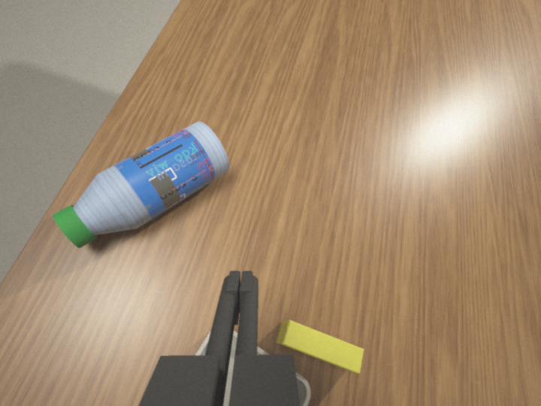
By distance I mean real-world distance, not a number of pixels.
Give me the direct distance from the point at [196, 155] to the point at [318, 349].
Roughly 17.6 cm.
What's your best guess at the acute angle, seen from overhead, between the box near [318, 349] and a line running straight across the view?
Roughly 19 degrees.
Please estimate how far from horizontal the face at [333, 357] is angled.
Roughly 0 degrees.
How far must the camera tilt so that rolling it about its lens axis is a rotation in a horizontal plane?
Roughly 25 degrees.
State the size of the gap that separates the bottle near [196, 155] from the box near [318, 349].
Roughly 12.9 cm.
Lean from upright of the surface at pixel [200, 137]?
Roughly 89 degrees.
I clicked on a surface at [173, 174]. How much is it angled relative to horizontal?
Roughly 34 degrees.
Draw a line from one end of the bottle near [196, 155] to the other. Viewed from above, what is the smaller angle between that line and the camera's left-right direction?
Roughly 41 degrees.
